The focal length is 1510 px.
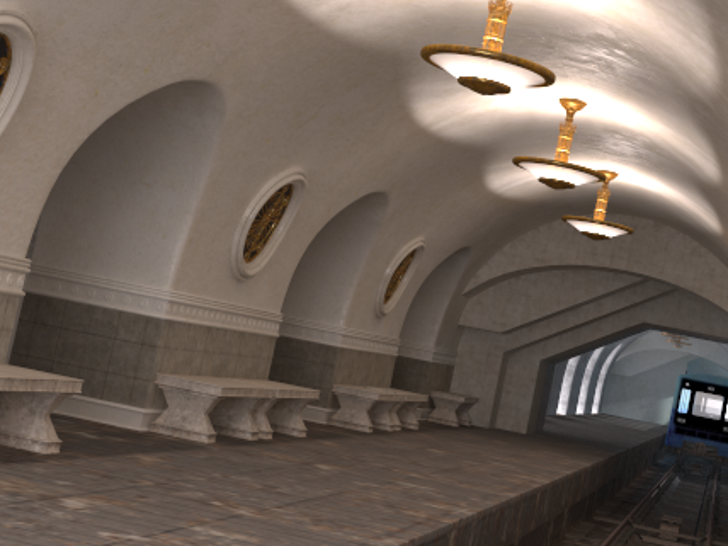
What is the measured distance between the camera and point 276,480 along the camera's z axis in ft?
37.0

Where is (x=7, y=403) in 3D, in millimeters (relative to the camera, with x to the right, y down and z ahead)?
(-2334, 862, 10394)

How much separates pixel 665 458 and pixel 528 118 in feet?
129

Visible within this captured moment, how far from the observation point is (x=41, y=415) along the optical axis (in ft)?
33.9

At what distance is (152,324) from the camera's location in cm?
1336

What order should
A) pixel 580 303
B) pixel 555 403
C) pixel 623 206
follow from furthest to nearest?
pixel 555 403 → pixel 580 303 → pixel 623 206

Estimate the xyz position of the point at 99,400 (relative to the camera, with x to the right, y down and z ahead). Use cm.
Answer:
(-225, 109, 1339)

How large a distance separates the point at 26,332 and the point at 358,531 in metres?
5.39

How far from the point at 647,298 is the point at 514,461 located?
8.47 metres

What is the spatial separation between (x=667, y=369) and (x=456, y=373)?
3644 cm

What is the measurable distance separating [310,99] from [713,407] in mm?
34487

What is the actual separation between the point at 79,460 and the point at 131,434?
99.7 inches

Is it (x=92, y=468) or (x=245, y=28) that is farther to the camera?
(x=245, y=28)

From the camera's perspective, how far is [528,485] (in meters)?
15.3

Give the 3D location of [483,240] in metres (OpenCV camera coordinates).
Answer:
(1.90, -0.51, 23.86)

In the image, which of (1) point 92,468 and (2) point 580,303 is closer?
(1) point 92,468

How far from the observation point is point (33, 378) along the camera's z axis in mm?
9768

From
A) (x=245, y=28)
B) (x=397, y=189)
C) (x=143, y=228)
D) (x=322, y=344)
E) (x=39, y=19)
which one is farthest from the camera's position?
(x=322, y=344)

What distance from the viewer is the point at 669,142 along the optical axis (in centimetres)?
1592

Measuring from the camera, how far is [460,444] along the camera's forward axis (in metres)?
20.2

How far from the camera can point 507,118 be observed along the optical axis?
16818 millimetres

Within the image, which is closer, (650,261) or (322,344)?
(322,344)

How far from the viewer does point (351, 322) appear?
63.9 feet
